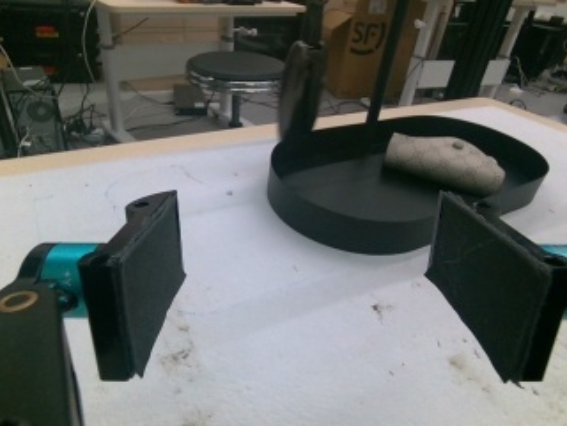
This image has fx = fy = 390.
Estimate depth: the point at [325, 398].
7.3 inches
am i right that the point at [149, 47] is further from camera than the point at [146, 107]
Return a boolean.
False
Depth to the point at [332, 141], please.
15.5 inches
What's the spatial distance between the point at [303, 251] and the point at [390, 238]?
2.4 inches
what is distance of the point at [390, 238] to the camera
10.7 inches
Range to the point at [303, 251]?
10.8 inches
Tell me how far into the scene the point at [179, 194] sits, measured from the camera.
12.5 inches
